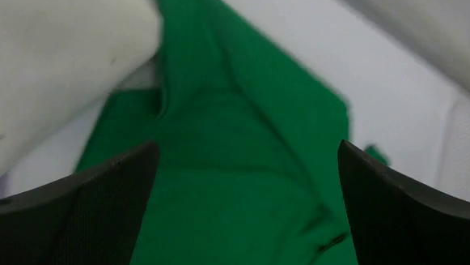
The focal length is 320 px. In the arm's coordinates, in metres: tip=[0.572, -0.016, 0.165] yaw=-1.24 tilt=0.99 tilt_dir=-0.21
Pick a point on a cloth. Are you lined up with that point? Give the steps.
Cloth: pixel (245, 211)
Spot straight below the gripper: (147, 118)
Offset right in the image: about 0.101 m
Offset up in the image: about -0.104 m
Image right, in the arm's axes = (cos(yaw), sin(yaw)) = (cos(-1.24), sin(-1.24)) = (0.325, -0.946)
Image up, in the arm's axes = (-sin(yaw), cos(yaw)) = (0.946, 0.325)
Move = offset right * image right + offset up * image up = 0.101 * (0.325, -0.946) + (-0.104) * (0.946, 0.325) = (-0.066, -0.129) m
Target = tip + move = (0.572, -0.016) + (-0.066, -0.129) = (0.506, -0.145) m
Length of the move = sqrt((-0.066)^2 + (-0.129)^2) = 0.145 m
Lined up (within 0.02 m)? 0.145 >= 0.02, so no
